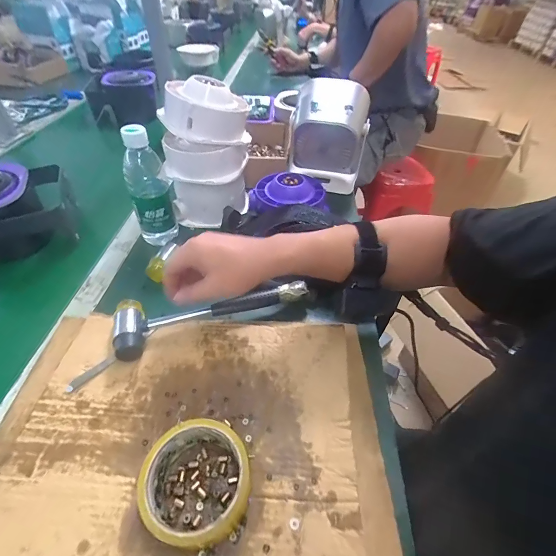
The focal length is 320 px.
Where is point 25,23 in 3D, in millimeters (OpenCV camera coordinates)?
(-956, -961, 1192)

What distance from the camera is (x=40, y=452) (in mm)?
306

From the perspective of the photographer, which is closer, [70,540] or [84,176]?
[70,540]

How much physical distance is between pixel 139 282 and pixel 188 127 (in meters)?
0.251

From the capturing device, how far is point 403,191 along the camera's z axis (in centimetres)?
129.3

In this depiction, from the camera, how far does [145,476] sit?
0.264 m

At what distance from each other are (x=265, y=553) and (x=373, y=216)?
1357 mm

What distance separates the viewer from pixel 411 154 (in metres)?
1.385

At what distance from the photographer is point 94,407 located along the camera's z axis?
13.40 inches

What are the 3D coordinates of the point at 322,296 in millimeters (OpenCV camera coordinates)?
(63, 27, 453)

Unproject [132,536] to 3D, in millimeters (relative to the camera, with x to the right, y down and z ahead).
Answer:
(-125, 221, 270)

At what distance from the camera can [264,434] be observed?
32.8 cm

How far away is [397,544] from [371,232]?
0.291m

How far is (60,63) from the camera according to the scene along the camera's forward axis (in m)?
1.148

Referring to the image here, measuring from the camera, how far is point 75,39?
1198 mm

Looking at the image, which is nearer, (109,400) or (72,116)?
(109,400)

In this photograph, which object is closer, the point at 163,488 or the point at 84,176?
the point at 163,488

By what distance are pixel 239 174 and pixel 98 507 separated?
1.538ft

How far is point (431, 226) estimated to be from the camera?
36.2 centimetres

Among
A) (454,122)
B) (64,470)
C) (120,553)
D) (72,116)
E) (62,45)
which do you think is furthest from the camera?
(454,122)

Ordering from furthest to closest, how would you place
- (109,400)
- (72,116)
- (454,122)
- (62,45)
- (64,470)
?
(454,122), (62,45), (72,116), (109,400), (64,470)

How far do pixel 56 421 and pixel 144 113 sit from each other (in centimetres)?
99.9

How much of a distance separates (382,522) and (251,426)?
0.144 metres
